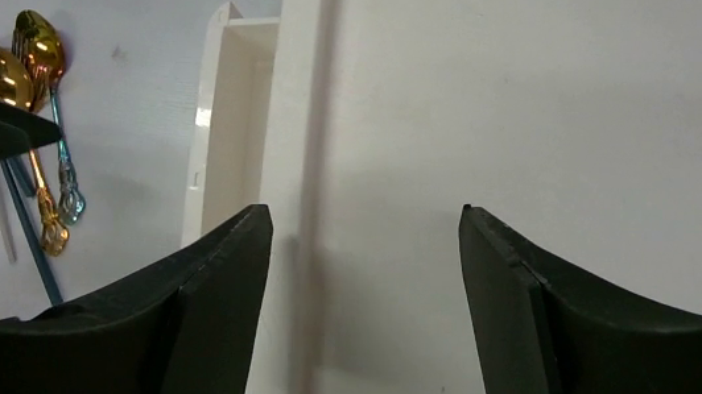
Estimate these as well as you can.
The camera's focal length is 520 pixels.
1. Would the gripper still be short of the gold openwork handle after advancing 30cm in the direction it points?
No
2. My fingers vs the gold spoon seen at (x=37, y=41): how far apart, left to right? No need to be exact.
Left by 29cm
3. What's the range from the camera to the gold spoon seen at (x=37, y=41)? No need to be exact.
~46cm
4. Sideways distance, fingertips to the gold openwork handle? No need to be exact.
Left by 27cm
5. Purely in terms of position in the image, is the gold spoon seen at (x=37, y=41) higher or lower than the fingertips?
Higher
